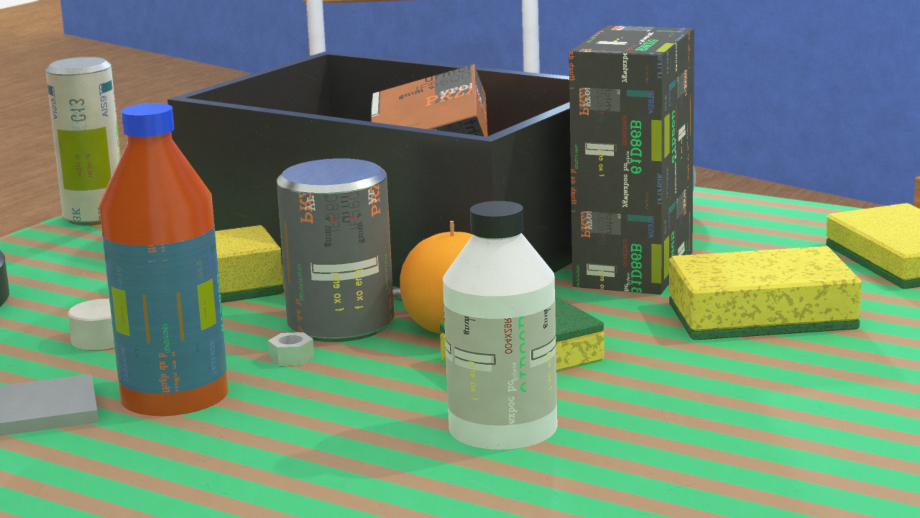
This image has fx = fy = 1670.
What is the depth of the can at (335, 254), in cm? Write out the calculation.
True size ≈ 12.4 cm
Endpoints: (330, 159), (340, 341)
Apparent size = √((340 - 330)² + (341 - 159)²) = 182 px
Depth = focal length · true size / apparent size = 1670 · 12.4 / 182 = 113.8 cm
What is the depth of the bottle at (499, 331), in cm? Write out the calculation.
True size ≈ 14.2 cm
Endpoints: (496, 201), (503, 449)
Apparent size = √((503 - 496)² + (449 - 201)²) = 248 px
Depth = focal length · true size / apparent size = 1670 · 14.2 / 248 = 95.6 cm
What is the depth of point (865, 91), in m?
3.82
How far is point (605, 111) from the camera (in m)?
1.16
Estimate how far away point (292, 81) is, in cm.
141.1
